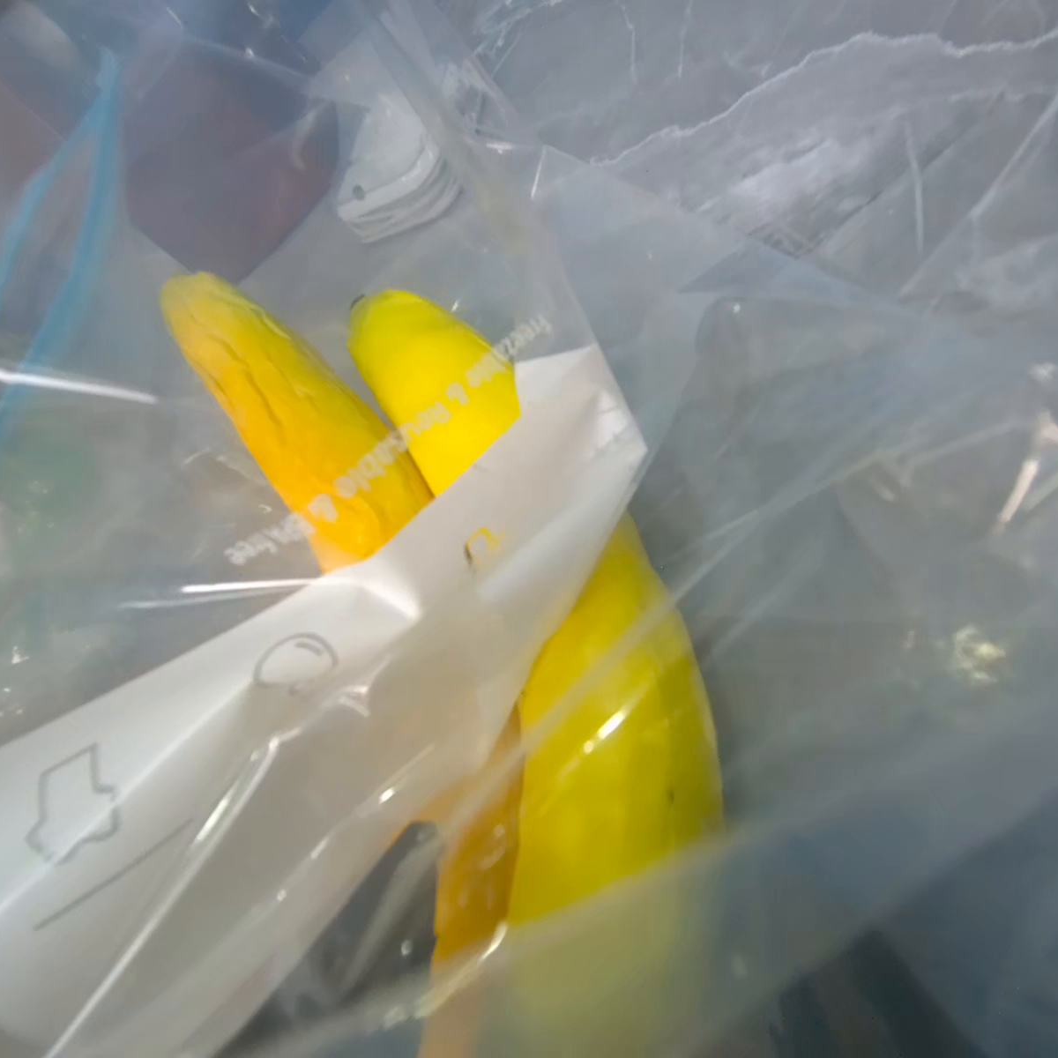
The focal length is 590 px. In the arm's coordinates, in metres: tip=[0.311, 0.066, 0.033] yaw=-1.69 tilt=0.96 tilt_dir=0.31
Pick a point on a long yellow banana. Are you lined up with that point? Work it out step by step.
Long yellow banana: pixel (621, 795)
Where the gripper would land if lowered straight down: (668, 841)
Gap right in the picture ~ 0.006 m, after correcting for the viewing angle (in raw pixels, the point is left of the landing spot)
Gap up in the picture ~ 0.009 m
Picture right, in the arm's axes = (cos(yaw), sin(yaw)) = (cos(-1.69), sin(-1.69)) = (-0.119, -0.993)
Picture up, in the arm's axes = (-sin(yaw), cos(yaw)) = (0.993, -0.119)
Move = gap right * picture right + gap up * picture up = 0.006 * (-0.119, -0.993) + 0.009 * (0.993, -0.119) = (0.008, -0.007) m
Goal = tip + move = (0.311, 0.066) + (0.008, -0.007) = (0.319, 0.059) m
Distance to move = sqrt(0.008**2 + (-0.007)**2) = 0.011 m
Lined up (within 0.02 m)? 0.011 < 0.02, so yes
